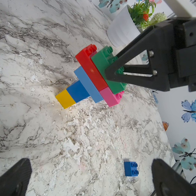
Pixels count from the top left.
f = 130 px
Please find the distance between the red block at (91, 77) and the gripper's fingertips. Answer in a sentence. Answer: Measured from the fingertips, the red block at (91, 77) is 0.114 metres away.
